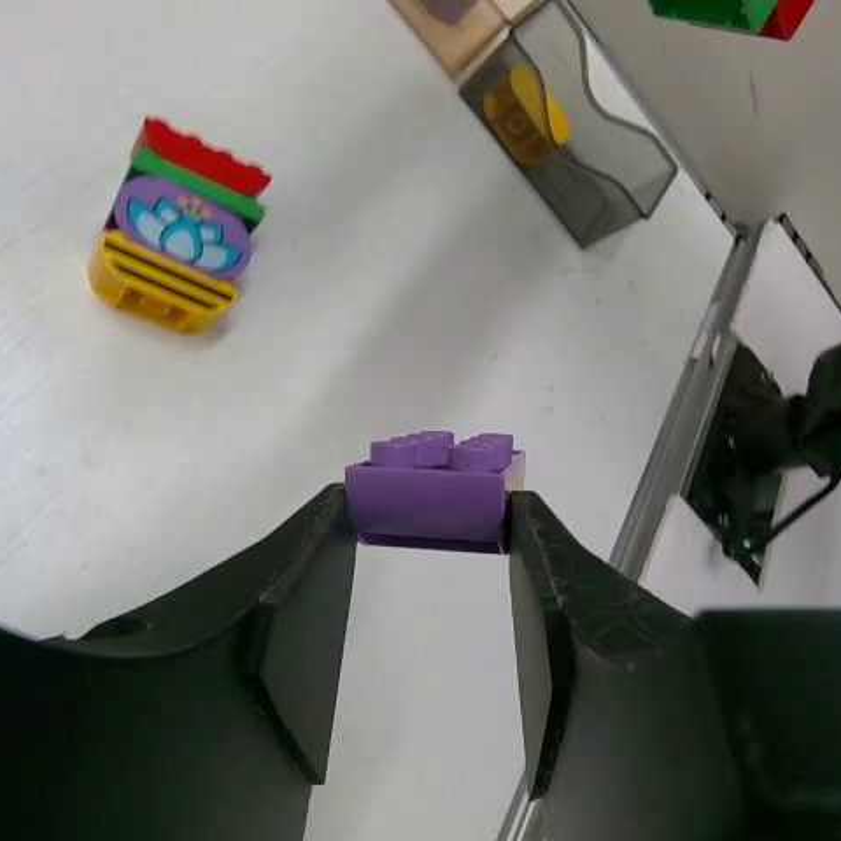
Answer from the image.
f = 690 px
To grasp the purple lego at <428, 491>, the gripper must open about 3.2 cm.
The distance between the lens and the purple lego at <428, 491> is 13.4 cm.
